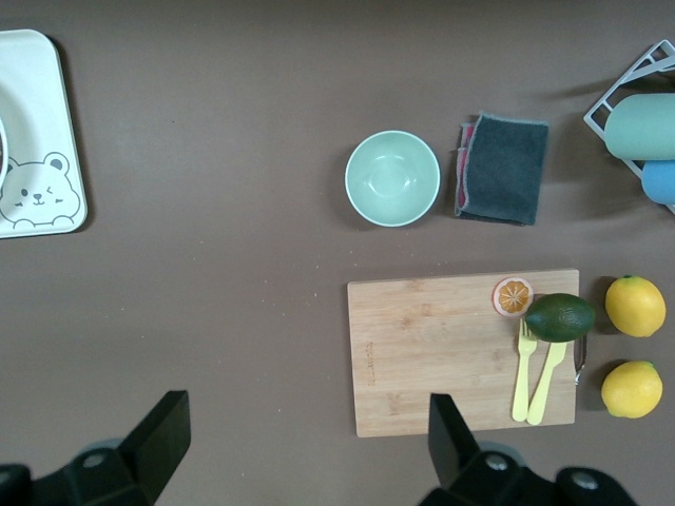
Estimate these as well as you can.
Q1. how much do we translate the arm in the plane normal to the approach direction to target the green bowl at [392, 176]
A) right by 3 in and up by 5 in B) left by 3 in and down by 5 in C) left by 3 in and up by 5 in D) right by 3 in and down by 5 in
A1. A

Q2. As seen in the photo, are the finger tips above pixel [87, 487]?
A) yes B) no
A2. A

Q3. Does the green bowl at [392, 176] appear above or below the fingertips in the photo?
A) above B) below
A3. A

